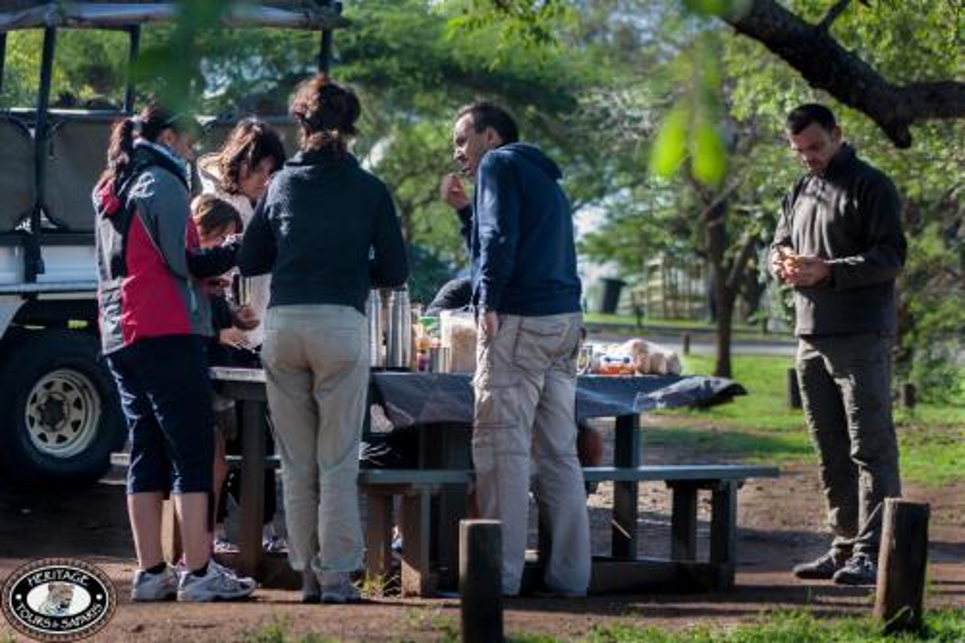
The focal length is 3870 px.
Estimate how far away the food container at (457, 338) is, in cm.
1528.3
